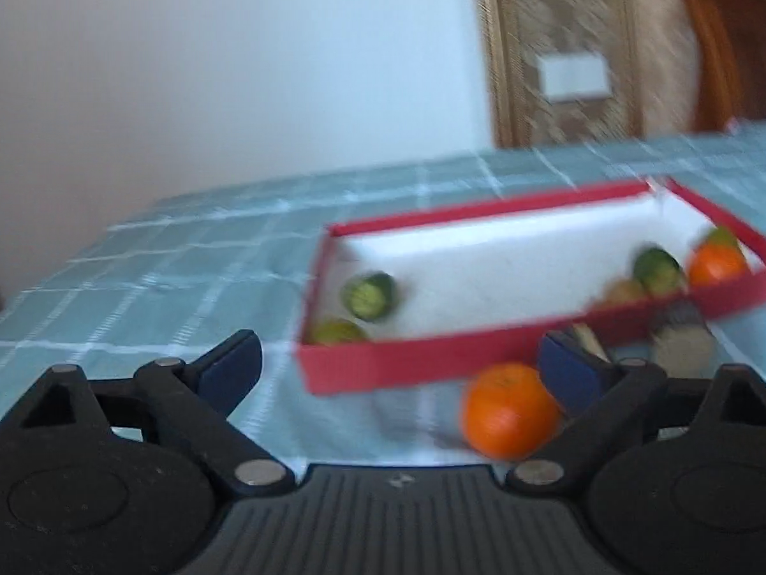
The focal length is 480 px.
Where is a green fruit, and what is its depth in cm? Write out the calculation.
Location: (368, 295)
Edge pixels: (343, 303), (396, 291)
Apparent span = sqrt((396 - 343)**2 + (303 - 291)**2) = 54 px
Real span ~ 3.6 cm
Distance from the camera = focal length * real span / apparent span = 480 * 3.6 / 54 = 32.0 cm
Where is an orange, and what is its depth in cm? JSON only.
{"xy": [712, 263], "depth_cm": 25.4}
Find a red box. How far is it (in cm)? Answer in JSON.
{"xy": [482, 240], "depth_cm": 40.6}
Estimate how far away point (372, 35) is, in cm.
91.4
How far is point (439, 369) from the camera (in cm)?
23.8
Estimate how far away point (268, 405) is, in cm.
24.0
